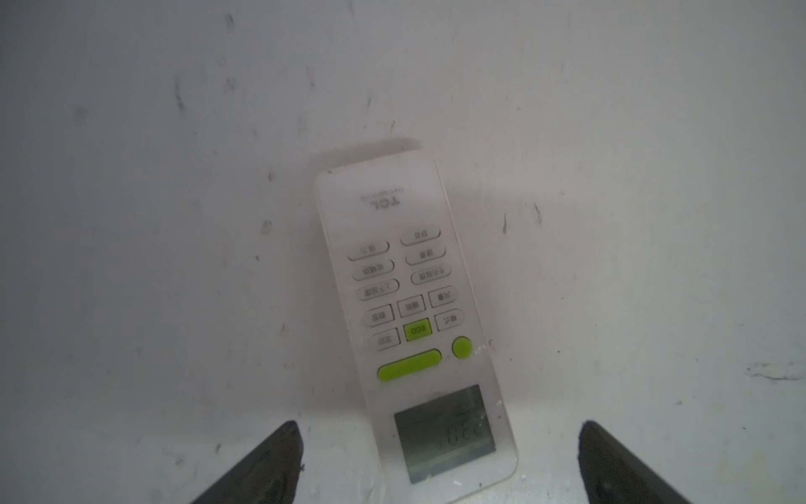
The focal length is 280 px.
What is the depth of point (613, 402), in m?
0.14
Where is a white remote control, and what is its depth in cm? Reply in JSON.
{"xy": [429, 384], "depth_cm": 11.9}
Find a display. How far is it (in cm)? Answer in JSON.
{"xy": [443, 429], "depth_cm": 11.7}
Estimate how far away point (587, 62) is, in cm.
16.5
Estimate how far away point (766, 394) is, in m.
0.15
